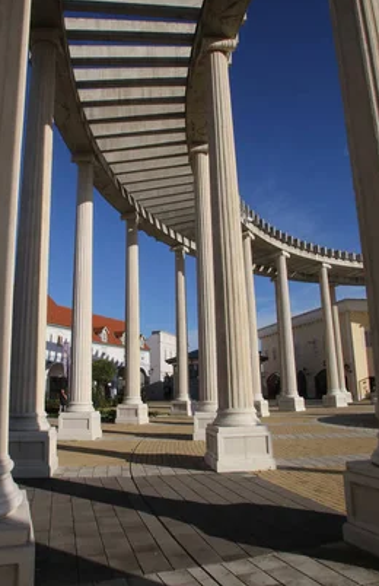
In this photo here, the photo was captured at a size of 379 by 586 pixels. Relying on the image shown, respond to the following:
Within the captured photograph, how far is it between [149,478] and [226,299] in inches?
193

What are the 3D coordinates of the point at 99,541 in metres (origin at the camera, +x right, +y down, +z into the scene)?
(-1.28, 3.52, 6.36)

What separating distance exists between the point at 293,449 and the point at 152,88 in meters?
14.3

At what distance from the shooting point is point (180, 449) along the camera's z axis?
49.3 feet

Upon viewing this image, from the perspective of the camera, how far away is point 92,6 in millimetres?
13443

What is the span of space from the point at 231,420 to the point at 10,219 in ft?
28.6

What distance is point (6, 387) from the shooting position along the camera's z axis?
452cm

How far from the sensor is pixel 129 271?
2585 centimetres

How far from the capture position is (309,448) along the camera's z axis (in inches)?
612

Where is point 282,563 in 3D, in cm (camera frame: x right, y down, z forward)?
(111, 329, 565)

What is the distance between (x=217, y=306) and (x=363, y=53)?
7.24 meters

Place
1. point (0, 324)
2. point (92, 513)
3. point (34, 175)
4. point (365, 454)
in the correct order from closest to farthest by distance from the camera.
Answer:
1. point (0, 324)
2. point (92, 513)
3. point (34, 175)
4. point (365, 454)

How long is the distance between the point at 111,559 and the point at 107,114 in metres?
16.6

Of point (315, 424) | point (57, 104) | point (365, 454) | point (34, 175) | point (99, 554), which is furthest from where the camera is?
point (315, 424)

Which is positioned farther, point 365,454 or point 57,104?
point 57,104

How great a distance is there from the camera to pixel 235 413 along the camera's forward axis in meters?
11.8

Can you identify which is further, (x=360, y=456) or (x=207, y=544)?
(x=360, y=456)

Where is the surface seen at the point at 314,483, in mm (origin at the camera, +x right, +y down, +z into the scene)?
(2693, 4150, 10156)

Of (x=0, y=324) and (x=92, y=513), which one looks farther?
(x=92, y=513)

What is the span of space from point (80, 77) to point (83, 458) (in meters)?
13.0

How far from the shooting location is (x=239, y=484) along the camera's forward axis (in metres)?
9.98

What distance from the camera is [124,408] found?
970 inches

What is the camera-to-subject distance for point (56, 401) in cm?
3998
